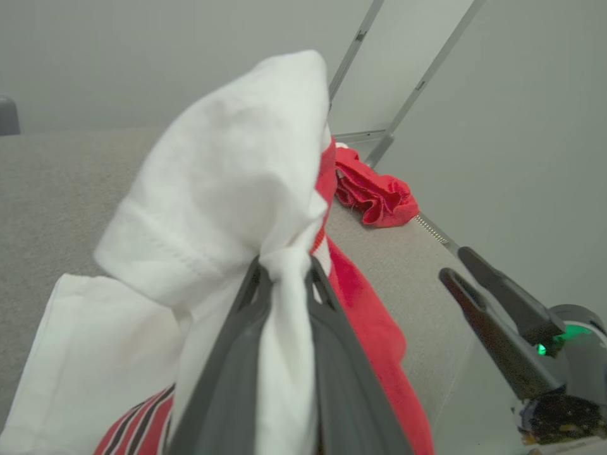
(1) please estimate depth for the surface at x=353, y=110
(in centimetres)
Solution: 141.2
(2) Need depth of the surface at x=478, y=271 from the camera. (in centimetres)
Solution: 22.6
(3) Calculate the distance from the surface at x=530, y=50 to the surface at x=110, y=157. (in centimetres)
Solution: 111.4
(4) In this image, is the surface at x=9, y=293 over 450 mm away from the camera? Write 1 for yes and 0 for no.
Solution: 0
